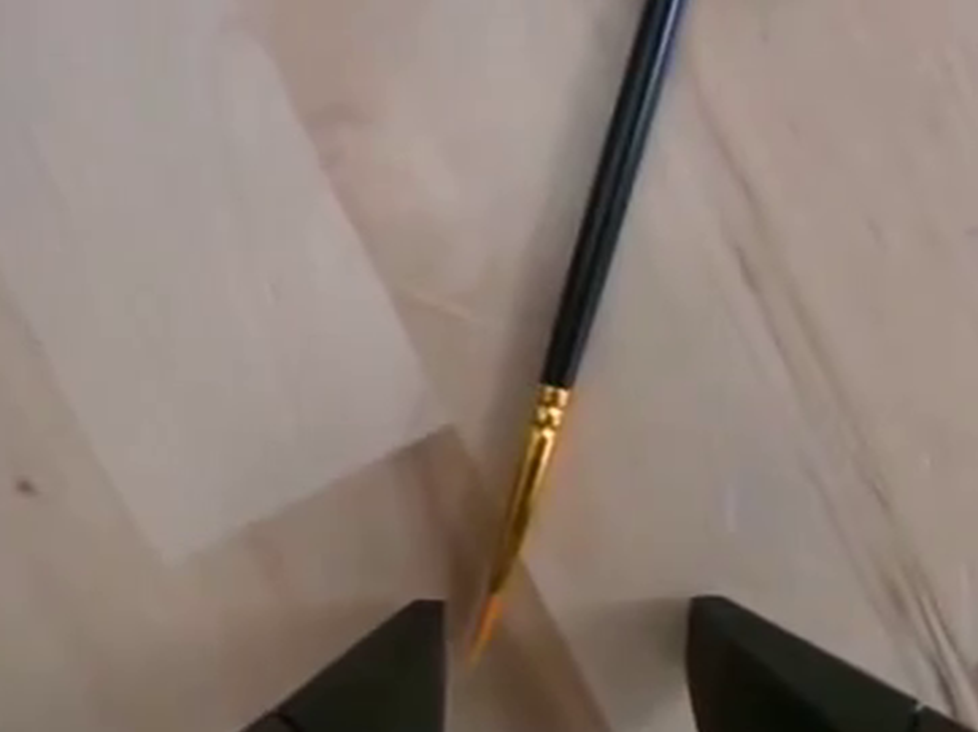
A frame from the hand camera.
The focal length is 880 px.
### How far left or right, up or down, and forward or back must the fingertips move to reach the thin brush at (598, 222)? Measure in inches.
0.0 in to the right; 1.9 in up; 0.2 in forward

